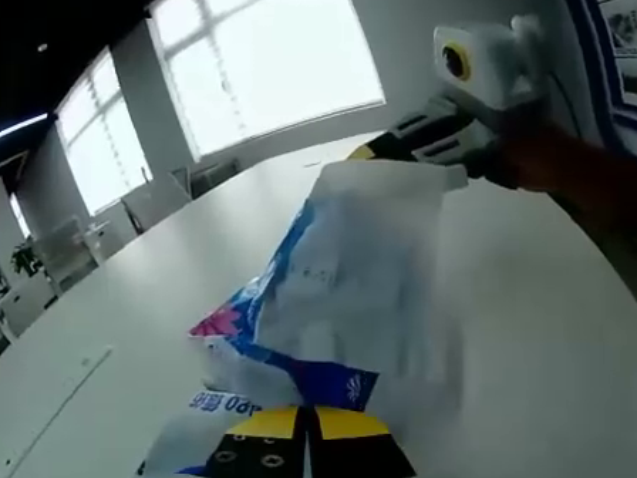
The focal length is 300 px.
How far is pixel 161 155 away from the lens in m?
2.819

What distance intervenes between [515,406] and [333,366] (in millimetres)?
115

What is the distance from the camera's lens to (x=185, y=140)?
2624mm

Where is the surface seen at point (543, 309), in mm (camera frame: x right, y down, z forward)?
(176, 50, 182)

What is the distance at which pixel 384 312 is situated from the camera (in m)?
0.144

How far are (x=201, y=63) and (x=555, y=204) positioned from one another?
9.280 feet

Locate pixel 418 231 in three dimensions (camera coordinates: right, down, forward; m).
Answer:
(0.058, -0.005, 0.167)

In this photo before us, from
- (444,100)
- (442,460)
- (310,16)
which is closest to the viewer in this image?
(442,460)

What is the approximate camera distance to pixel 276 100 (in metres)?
2.220

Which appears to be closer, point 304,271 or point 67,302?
point 304,271

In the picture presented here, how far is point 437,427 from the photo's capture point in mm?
137

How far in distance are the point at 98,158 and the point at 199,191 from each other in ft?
7.953

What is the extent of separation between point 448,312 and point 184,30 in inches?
121.77

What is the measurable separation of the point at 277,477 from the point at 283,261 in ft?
0.360

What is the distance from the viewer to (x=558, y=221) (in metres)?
0.278

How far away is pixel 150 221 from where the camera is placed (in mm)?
1474

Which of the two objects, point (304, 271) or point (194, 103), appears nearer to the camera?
point (304, 271)

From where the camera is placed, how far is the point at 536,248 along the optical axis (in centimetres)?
25.1

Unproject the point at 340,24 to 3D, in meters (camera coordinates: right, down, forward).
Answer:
(0.162, -1.554, 1.774)

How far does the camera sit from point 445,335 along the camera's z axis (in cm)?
20.1

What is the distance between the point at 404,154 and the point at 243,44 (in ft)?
8.191

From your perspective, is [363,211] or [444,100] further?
[444,100]

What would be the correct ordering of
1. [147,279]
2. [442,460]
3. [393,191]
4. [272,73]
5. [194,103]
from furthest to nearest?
1. [194,103]
2. [272,73]
3. [147,279]
4. [393,191]
5. [442,460]
